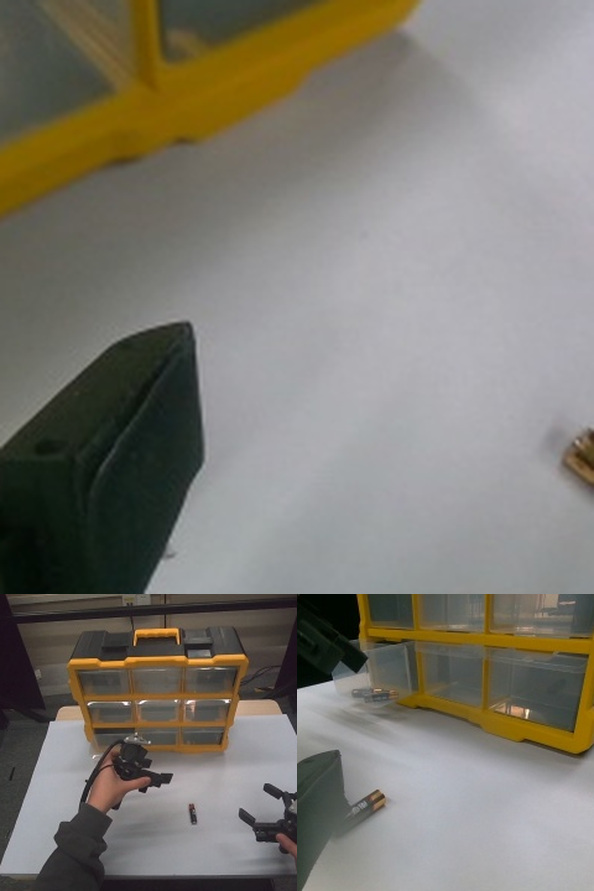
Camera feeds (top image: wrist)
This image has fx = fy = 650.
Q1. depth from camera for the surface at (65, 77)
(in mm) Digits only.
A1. 207

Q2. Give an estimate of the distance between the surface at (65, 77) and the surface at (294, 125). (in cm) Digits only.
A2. 8.9

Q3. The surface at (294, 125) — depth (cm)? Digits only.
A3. 26.4

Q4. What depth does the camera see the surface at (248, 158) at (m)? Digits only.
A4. 0.251

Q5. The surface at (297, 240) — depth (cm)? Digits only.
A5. 23.6

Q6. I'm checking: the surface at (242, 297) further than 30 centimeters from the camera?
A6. No.

